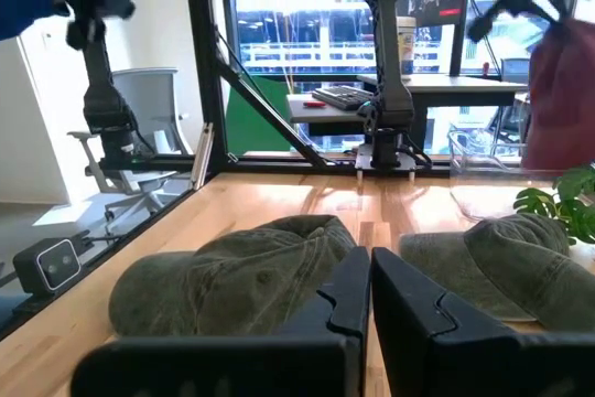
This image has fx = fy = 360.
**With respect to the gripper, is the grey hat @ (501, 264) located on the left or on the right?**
right

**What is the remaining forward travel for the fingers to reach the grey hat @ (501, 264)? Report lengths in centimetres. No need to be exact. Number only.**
22

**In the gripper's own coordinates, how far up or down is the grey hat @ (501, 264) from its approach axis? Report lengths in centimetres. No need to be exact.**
down: 13

